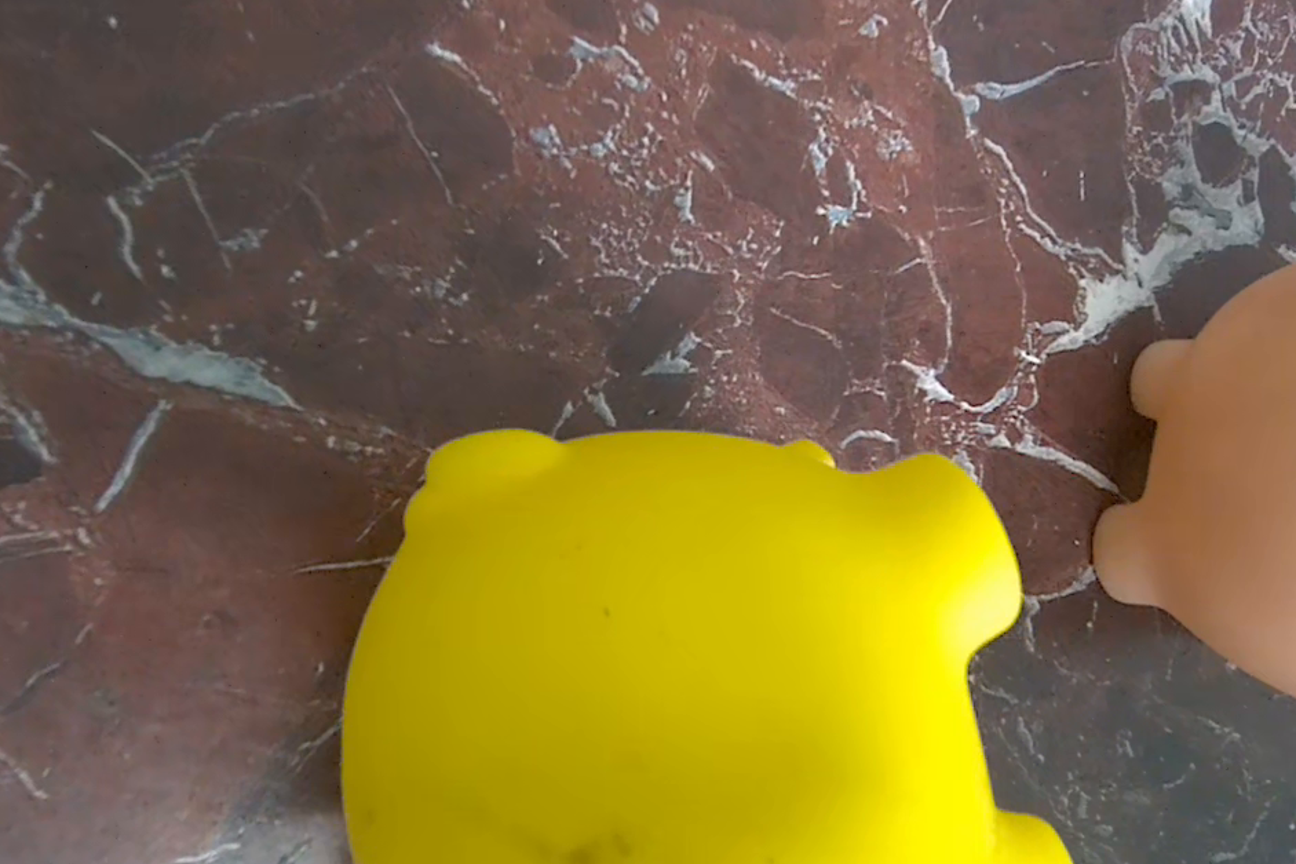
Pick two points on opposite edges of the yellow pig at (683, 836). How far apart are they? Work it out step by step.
Actual size ~ 10.8 cm
Edges: (349, 836), (1057, 836)
Size in the image = 1057 - 349 = 708 px
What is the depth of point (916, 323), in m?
0.250
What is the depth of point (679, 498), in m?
0.135
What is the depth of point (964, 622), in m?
0.133
